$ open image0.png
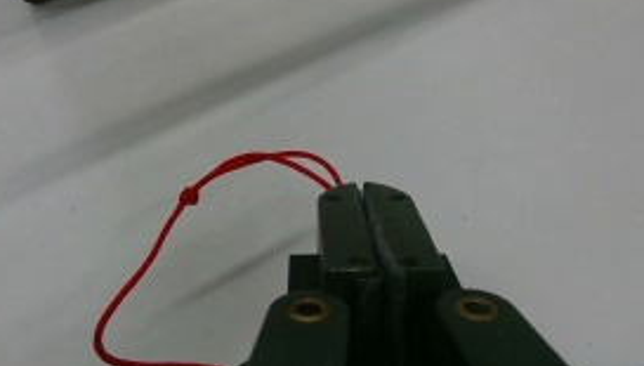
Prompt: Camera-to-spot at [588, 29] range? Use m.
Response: about 0.193 metres

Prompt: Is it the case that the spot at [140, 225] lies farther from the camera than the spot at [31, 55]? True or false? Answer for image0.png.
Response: false

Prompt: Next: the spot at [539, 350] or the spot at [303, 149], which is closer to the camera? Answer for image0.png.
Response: the spot at [539, 350]

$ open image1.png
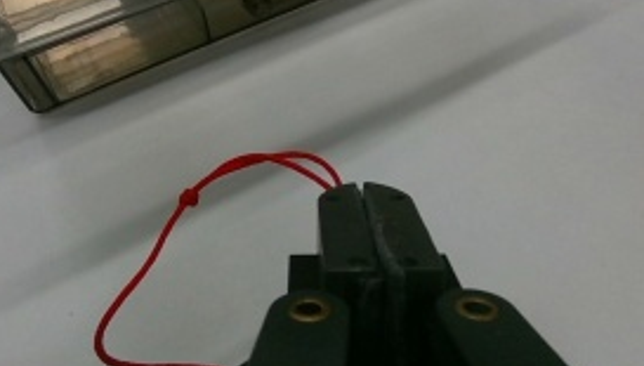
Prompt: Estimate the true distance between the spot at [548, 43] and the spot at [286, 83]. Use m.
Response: about 0.125 metres

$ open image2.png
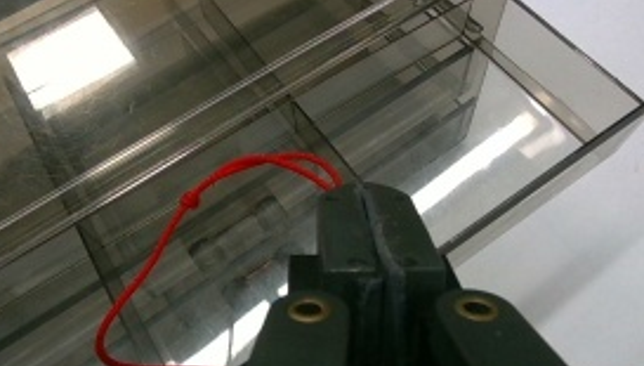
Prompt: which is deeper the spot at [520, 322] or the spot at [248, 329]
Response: the spot at [248, 329]

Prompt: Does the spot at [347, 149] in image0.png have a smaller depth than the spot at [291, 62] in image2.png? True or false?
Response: false

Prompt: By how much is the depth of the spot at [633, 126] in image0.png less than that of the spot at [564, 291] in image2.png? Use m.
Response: 0.043 metres

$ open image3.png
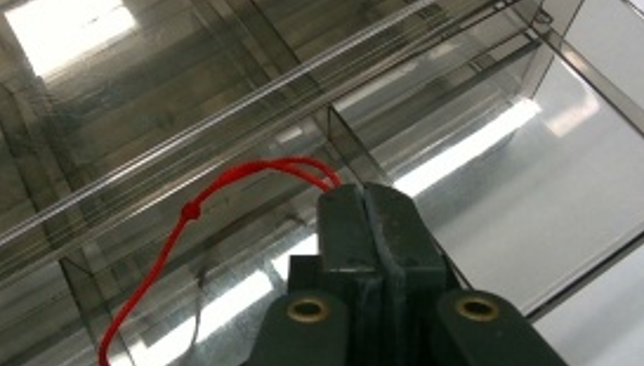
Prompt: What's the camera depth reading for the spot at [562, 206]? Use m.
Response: about 0.211 metres

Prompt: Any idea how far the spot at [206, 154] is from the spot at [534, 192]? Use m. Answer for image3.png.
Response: about 0.157 metres

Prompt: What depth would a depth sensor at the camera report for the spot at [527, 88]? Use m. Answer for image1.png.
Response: about 0.227 metres

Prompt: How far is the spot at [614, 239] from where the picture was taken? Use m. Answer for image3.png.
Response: about 0.204 metres

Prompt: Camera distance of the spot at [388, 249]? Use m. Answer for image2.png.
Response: about 0.085 metres

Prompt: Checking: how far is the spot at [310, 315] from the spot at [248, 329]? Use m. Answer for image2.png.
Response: about 0.144 metres

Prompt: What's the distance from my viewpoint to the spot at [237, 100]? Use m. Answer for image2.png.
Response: about 0.138 metres

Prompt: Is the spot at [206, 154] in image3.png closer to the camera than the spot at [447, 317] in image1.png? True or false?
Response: false

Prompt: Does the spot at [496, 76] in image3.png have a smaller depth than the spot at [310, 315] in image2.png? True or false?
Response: false

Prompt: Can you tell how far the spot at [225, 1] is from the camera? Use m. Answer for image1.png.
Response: about 0.227 metres

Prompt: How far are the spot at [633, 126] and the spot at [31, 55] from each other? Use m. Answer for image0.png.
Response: about 0.213 metres

